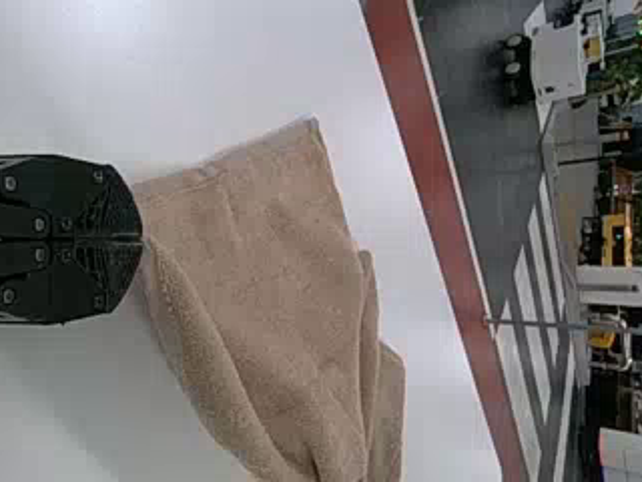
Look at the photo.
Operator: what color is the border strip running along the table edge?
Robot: The strip is a dull red.
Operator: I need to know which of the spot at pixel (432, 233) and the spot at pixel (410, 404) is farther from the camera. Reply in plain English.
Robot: That would be the spot at pixel (432, 233).
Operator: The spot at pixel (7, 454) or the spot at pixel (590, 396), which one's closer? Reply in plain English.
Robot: Looks like the spot at pixel (7, 454).
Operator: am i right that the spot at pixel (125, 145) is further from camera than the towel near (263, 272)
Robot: no
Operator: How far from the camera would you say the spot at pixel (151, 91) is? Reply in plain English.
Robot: It's about 29.3 cm away.
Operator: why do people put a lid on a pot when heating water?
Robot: The lid traps heat and steam, so the water boils faster.
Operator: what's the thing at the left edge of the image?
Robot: It's the robot's black gripper.
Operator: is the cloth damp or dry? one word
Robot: Unknown
